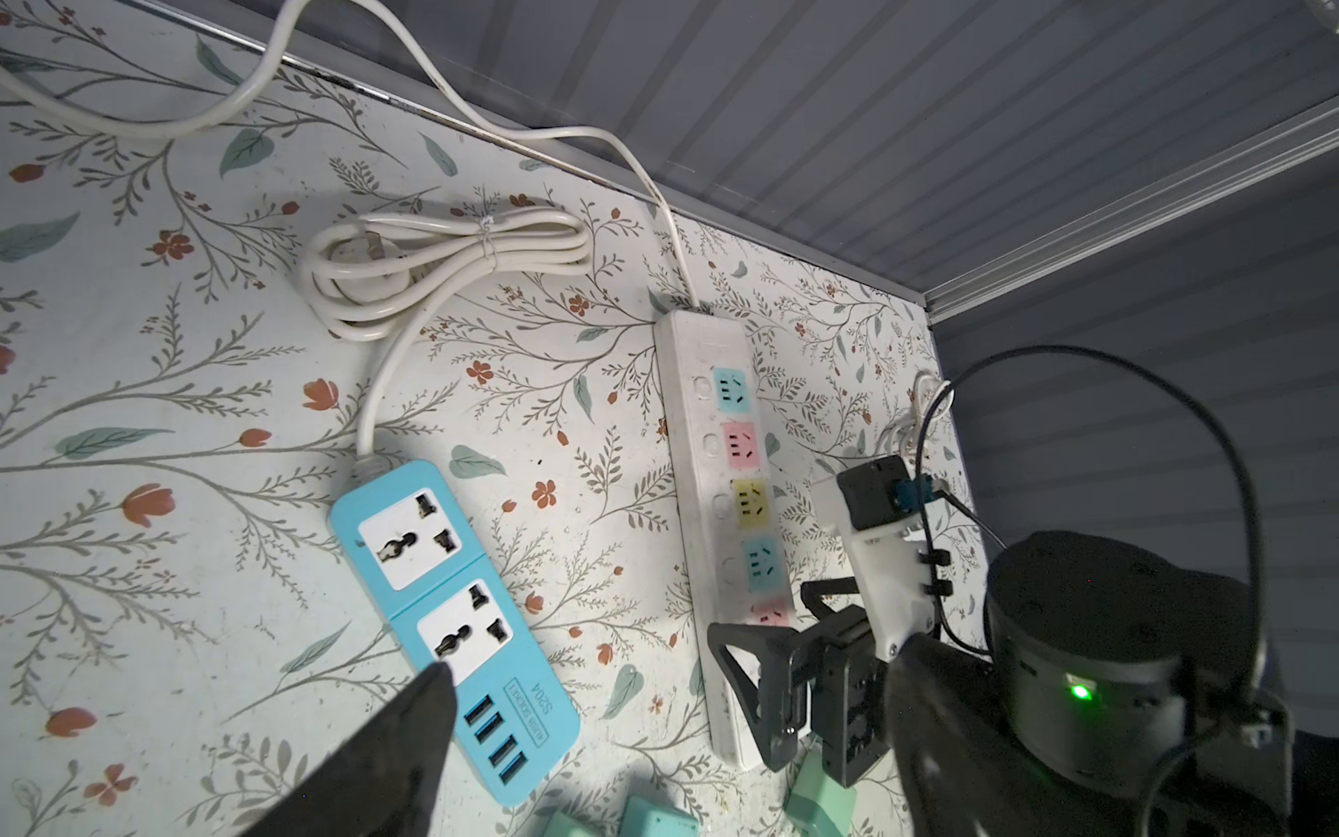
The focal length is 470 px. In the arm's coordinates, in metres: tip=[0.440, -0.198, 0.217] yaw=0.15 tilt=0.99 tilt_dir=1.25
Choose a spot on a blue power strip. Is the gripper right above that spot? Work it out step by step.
Blue power strip: at (434, 585)
Going straight down, the gripper lands at: (463, 649)
Gap right in the image ≈ -0.016 m
Gap up in the image ≈ 0.027 m
Image right, in the arm's axes = (cos(yaw), sin(yaw)) = (cos(0.15), sin(0.15)) = (0.989, 0.149)
Image up, in the arm's axes = (-sin(yaw), cos(yaw)) = (-0.149, 0.989)
Move = gap right × image right + gap up × image up = -0.016 × (0.989, 0.149) + 0.027 × (-0.149, 0.989) = (-0.020, 0.024) m
Target = tip + move = (0.440, -0.198) + (-0.020, 0.024) = (0.420, -0.174) m
Length of the move = √((-0.020)² + 0.024²) = 0.031 m
Lined up (within 0.02 m)? 0.031 ≥ 0.02, so no
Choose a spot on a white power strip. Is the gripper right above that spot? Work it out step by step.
White power strip: at (704, 356)
Going straight down, the gripper lands at: (463, 649)
Gap right in the image ≈ 0.151 m
Gap up in the image ≈ 0.192 m
Image right, in the arm's axes = (cos(yaw), sin(yaw)) = (cos(0.15), sin(0.15)) = (0.989, 0.149)
Image up, in the arm's axes = (-sin(yaw), cos(yaw)) = (-0.149, 0.989)
Move = gap right × image right + gap up × image up = 0.151 × (0.989, 0.149) + 0.192 × (-0.149, 0.989) = (0.121, 0.212) m
Target = tip + move = (0.440, -0.198) + (0.121, 0.212) = (0.561, 0.014) m
Length of the move = √(0.121² + 0.212²) = 0.244 m
Lined up (within 0.02 m)? 0.244 ≥ 0.02, so no
